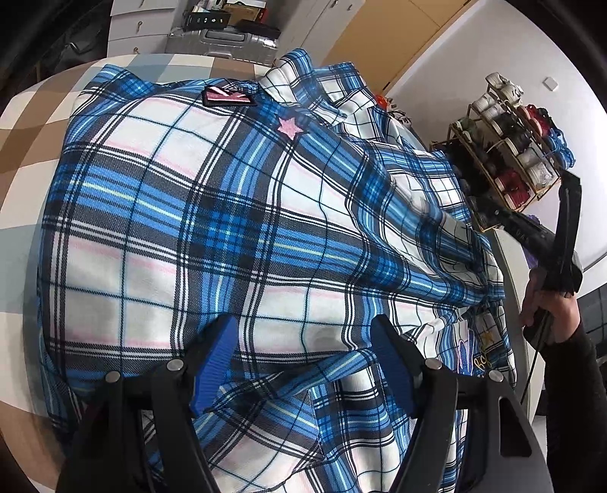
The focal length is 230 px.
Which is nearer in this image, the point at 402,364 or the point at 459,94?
the point at 402,364

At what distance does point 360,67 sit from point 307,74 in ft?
5.358

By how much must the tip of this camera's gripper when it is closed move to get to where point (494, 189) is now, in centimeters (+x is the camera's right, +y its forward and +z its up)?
(100.6, 74.5, 40.2)

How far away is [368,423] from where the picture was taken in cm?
10.7

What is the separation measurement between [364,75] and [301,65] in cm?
168.1

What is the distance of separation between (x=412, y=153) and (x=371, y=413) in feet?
0.908

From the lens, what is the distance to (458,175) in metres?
1.003

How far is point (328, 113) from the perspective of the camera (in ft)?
0.729

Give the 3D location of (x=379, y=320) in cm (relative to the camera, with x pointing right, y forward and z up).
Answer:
(3.7, 10.5, -2.9)

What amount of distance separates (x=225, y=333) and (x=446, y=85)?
1858 millimetres

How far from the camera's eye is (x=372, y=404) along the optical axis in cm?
11.1

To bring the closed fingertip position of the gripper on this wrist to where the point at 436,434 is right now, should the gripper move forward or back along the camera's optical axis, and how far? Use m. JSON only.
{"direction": "back", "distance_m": 0.089}

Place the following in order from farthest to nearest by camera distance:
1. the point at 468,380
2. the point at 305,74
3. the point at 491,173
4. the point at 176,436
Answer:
the point at 491,173 > the point at 305,74 > the point at 468,380 > the point at 176,436

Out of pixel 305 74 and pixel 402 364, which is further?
pixel 305 74

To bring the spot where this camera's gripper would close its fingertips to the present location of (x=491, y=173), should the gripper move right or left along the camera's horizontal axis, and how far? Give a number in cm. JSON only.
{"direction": "right", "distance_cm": 95.8}

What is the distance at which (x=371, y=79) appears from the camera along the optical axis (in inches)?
52.73

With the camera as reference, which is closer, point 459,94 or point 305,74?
point 305,74

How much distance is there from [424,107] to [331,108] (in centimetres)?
160.9

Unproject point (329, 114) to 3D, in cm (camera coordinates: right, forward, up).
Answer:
(2.9, 22.1, 16.1)

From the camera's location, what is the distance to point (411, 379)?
0.220 feet

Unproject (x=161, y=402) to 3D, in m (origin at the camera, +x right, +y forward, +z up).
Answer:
(-0.042, 0.051, -0.043)

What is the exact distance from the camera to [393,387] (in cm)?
7.8

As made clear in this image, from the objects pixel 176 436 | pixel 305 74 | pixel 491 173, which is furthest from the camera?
pixel 491 173

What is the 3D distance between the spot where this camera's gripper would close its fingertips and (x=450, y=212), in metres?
0.237

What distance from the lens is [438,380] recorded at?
2.43 inches

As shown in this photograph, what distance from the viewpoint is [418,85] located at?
1.227 meters

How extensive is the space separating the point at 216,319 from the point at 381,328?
0.075m
